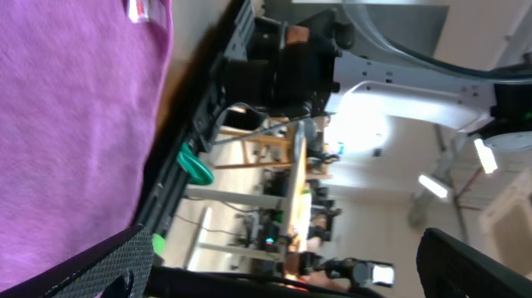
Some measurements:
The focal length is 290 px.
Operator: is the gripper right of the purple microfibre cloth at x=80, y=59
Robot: Yes.
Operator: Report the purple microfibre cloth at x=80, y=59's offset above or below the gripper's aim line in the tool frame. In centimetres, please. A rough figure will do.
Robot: 3 centimetres up.
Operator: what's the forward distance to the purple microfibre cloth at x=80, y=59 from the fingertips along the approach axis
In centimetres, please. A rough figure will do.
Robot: 13 centimetres.
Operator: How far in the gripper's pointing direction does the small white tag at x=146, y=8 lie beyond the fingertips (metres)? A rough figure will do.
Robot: 0.21 metres.
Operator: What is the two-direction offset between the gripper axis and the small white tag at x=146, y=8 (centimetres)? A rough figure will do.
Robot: 12 centimetres left / 6 centimetres up.
